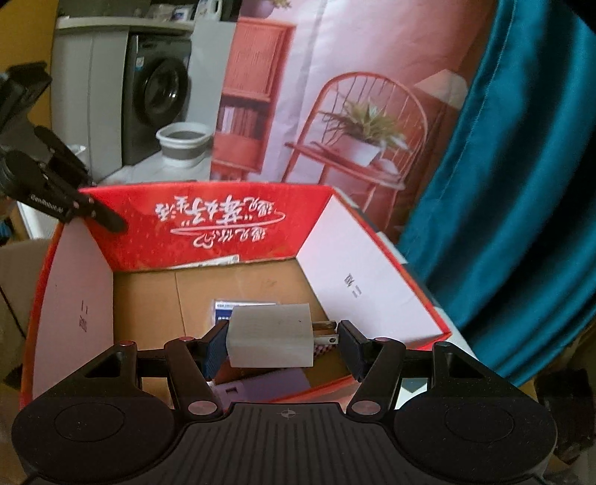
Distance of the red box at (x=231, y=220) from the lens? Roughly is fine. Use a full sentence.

From where the picture was taken, the red box at (x=231, y=220) is about 32 centimeters away.

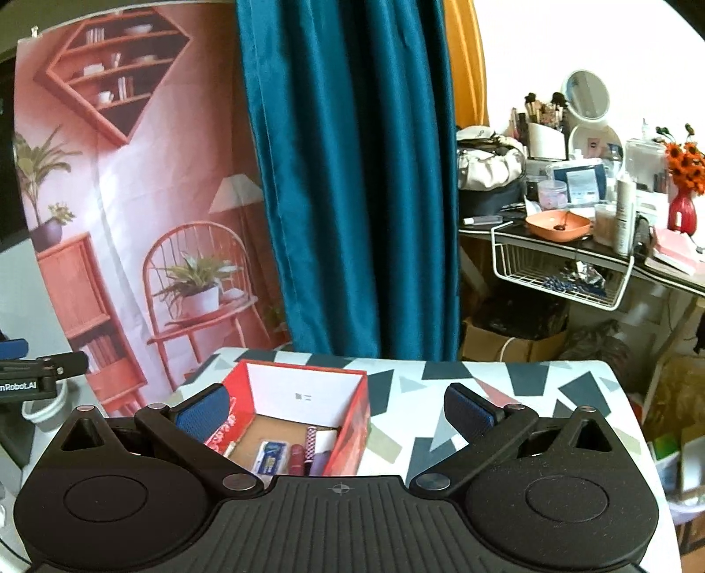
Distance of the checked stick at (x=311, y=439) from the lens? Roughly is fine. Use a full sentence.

From where the picture was taken, the checked stick at (x=311, y=439) is about 53 centimeters away.

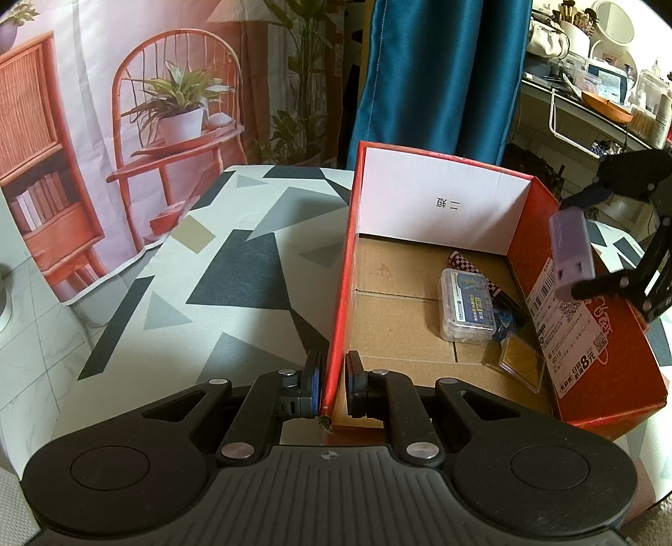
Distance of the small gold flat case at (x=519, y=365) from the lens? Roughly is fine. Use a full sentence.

From where the picture was taken, the small gold flat case at (x=519, y=365) is about 24 centimeters away.

